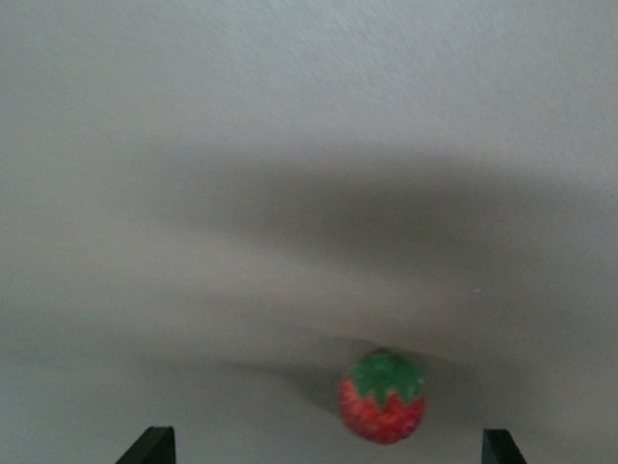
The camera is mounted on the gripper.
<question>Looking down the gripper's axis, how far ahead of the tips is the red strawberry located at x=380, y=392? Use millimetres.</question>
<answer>19 mm</answer>
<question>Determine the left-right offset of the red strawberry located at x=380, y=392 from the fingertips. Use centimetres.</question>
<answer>Right 1.7 cm</answer>
